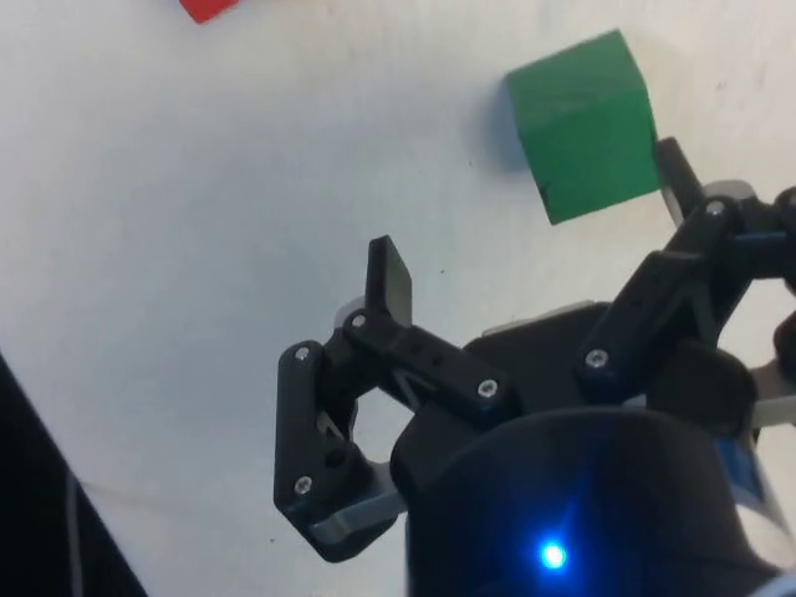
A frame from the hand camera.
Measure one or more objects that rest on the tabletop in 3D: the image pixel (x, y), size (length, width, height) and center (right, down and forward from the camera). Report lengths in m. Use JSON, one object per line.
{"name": "green cube", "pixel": [585, 123], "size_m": [0.050, 0.048, 0.049], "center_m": [0.077, -0.072, 0.316]}

